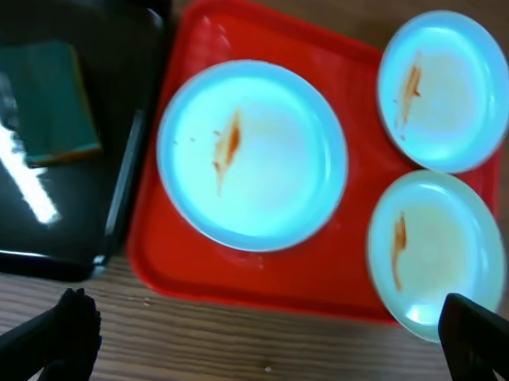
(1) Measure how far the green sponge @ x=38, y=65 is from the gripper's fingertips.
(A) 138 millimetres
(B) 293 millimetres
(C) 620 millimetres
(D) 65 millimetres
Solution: B
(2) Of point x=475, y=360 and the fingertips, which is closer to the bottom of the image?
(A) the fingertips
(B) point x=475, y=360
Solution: B
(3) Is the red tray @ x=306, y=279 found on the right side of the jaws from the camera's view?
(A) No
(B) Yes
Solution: B
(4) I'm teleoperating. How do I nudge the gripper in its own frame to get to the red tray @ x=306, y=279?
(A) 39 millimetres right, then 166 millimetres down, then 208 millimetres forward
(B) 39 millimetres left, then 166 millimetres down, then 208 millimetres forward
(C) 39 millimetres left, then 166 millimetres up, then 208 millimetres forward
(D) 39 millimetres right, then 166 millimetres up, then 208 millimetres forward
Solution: A
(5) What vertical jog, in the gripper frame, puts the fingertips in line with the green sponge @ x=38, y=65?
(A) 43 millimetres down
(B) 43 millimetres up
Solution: B
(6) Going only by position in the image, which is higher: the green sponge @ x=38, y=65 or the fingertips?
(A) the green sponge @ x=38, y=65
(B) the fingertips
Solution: A
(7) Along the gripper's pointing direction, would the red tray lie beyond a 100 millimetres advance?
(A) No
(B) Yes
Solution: B
